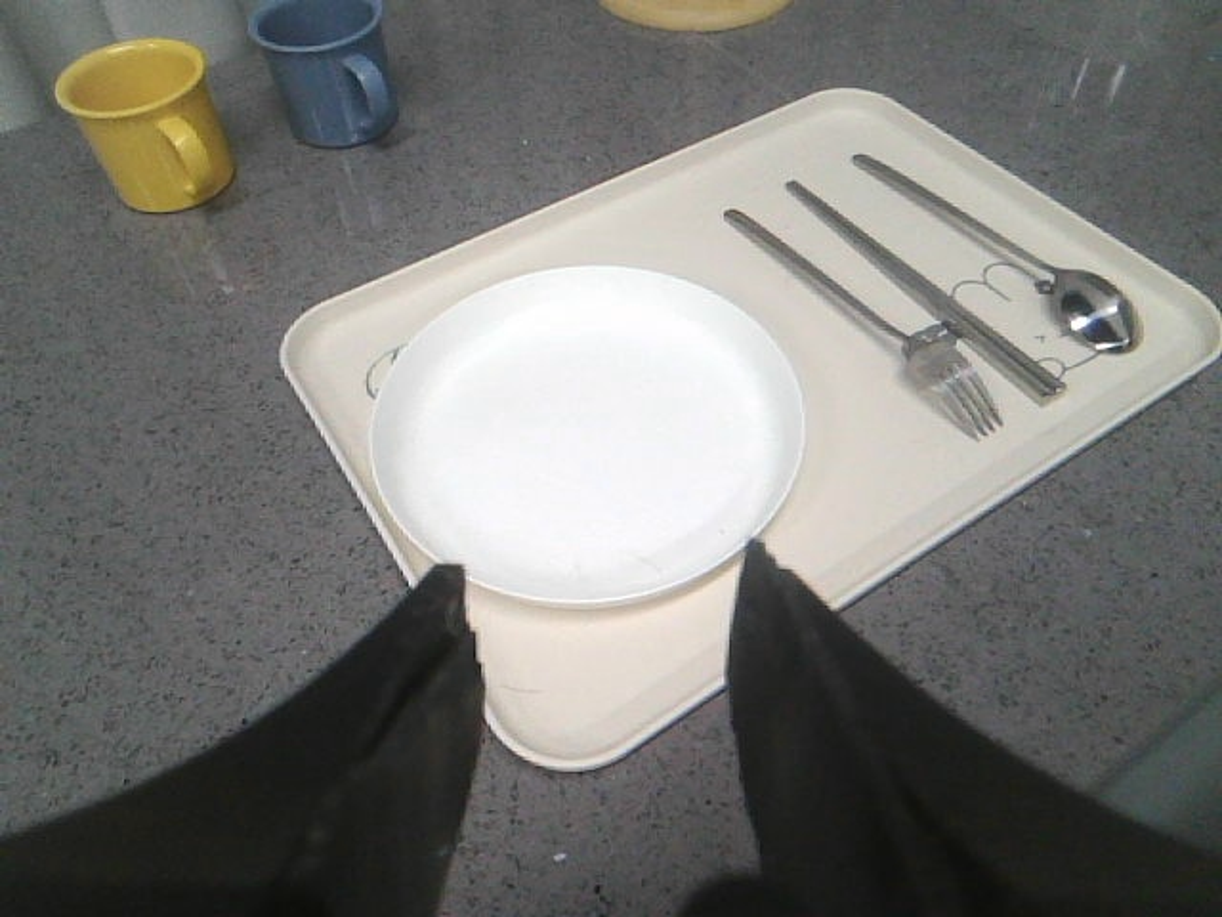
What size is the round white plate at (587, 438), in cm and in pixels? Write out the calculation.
Actual size ≈ 18.1 cm
Edge pixels: (371, 435), (802, 435)
Size in pixels = 802 - 371 = 431 px
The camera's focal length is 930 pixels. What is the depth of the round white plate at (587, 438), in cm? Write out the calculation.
Distance from the camera = focal length * actual size / size in pixels = 930 * 18.1 / 431 = 39.1 cm
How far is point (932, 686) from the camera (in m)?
0.335
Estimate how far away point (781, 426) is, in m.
0.397
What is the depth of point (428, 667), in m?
0.096
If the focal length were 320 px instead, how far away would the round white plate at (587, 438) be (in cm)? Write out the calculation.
Distance from the camera = focal length * actual size / size in pixels = 320 * 18.1 / 431 = 13.4 cm
